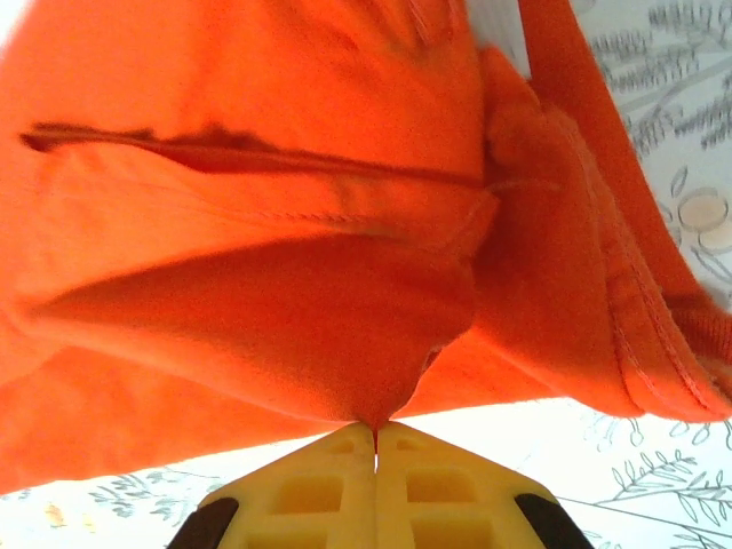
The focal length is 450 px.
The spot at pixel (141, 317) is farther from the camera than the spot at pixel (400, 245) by 2.2 cm.
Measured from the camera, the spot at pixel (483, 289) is 11.9 cm away.
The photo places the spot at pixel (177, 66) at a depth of 13.8 cm.
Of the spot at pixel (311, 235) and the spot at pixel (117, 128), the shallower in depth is the spot at pixel (311, 235).
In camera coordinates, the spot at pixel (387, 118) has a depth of 12.1 cm.
